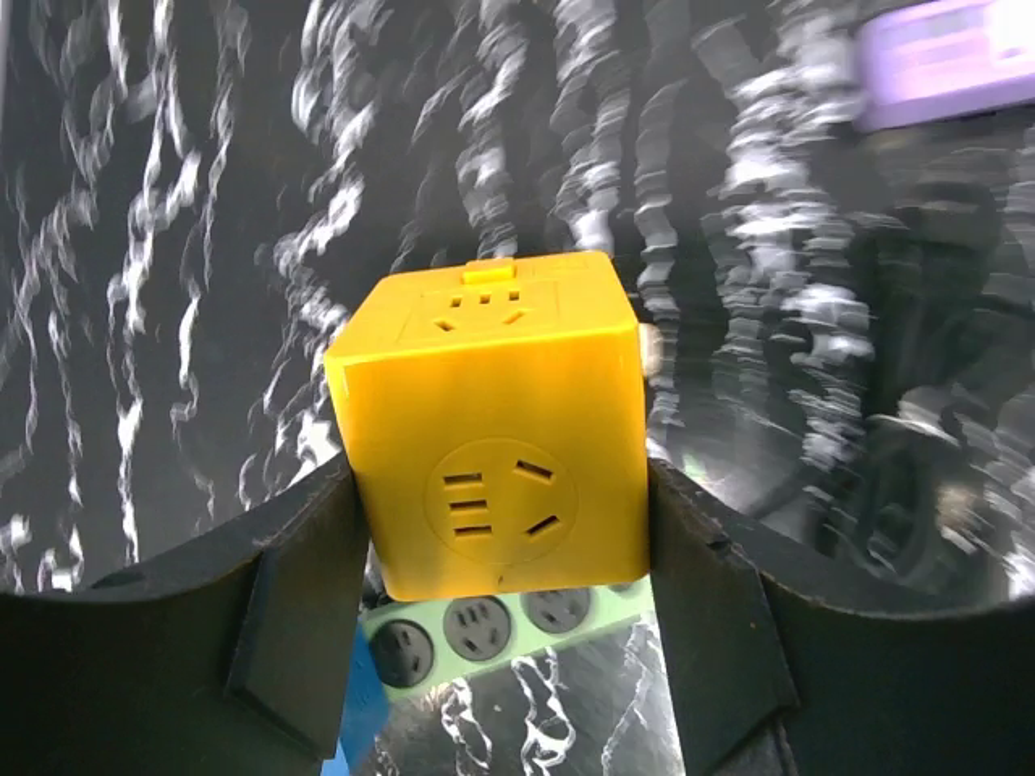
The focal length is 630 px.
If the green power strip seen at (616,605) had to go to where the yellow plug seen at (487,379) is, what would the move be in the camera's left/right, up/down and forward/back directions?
left 2.2 in / up 4.4 in / back 8.2 in
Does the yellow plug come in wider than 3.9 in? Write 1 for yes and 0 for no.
0
